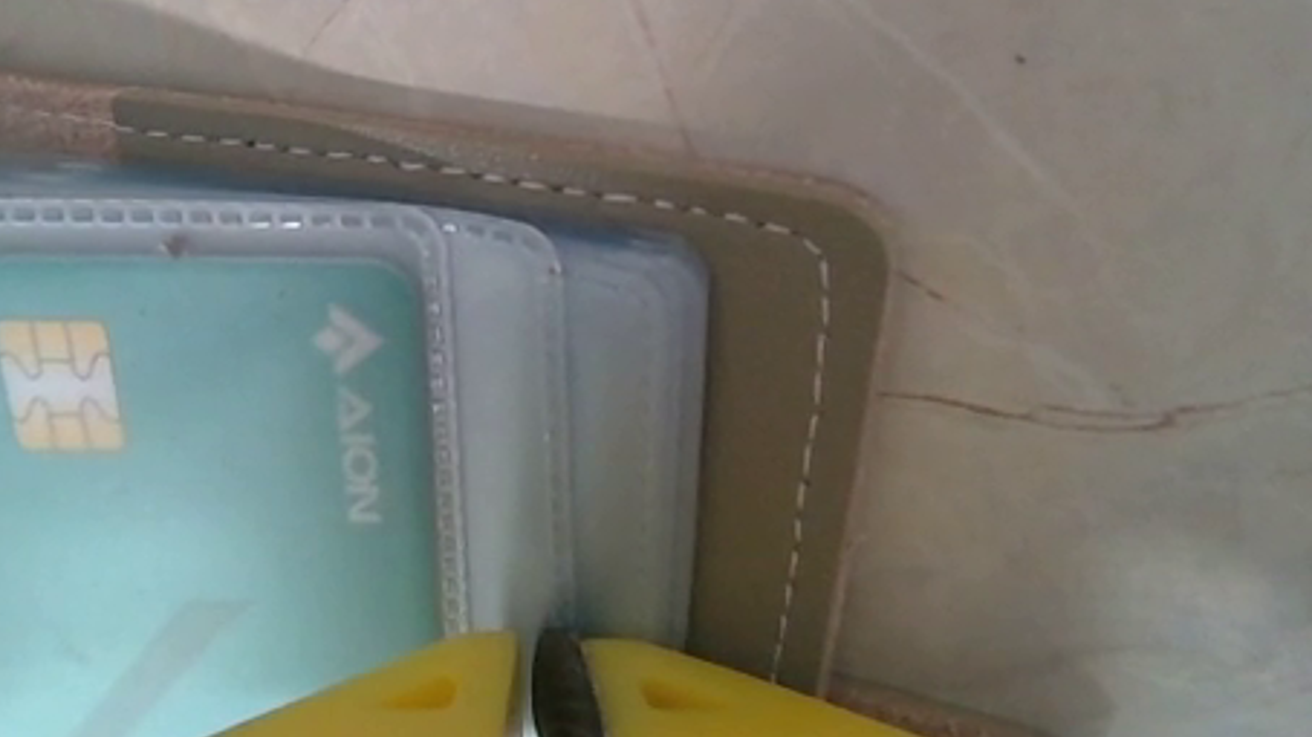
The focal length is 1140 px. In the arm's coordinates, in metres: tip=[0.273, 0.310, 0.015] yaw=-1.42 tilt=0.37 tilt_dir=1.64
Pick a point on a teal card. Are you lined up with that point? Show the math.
Teal card: pixel (148, 489)
Going straight down, the gripper lands at: (553, 689)
Error right in the image: about -0.031 m
Error up in the image: about 0.018 m
Image right, in the arm's axes = (cos(yaw), sin(yaw)) = (cos(-1.42), sin(-1.42)) = (0.150, -0.989)
Image up, in the arm's axes = (-sin(yaw), cos(yaw)) = (0.989, 0.150)
Move = error right * image right + error up * image up = -0.031 * (0.150, -0.989) + 0.018 * (0.989, 0.150) = (0.013, 0.033) m
Target = tip + move = (0.273, 0.310) + (0.013, 0.033) = (0.286, 0.343) m
Distance to move = sqrt(0.013^2 + 0.033^2) = 0.035 m
Lined up (within 0.02 m)? 0.035 >= 0.02, so no
